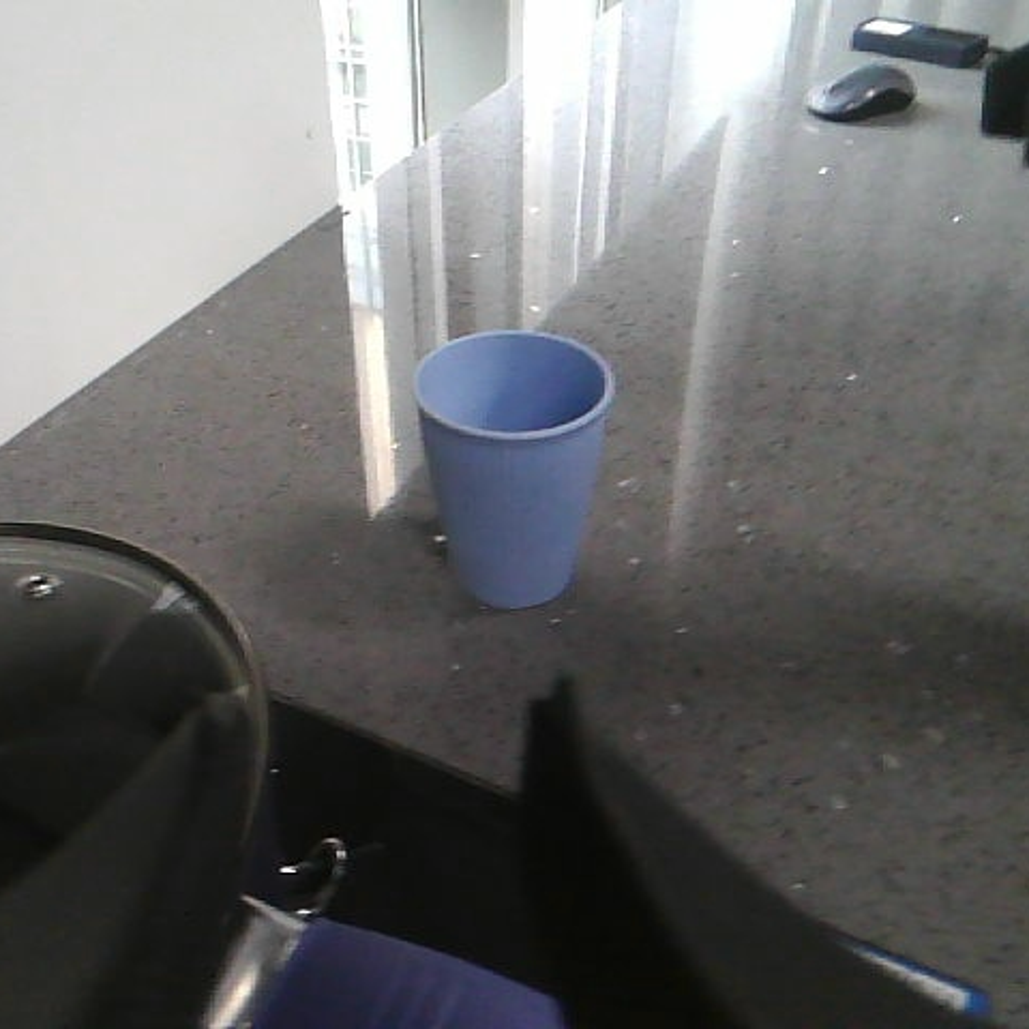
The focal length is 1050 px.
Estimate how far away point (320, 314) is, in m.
0.706
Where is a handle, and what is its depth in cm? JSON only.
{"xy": [401, 993], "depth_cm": 19.6}
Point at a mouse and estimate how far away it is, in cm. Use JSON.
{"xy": [860, 88], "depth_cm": 99.0}
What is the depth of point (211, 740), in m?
0.114
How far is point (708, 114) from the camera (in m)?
1.003
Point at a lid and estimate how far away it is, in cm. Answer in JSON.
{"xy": [93, 687], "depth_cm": 26.3}
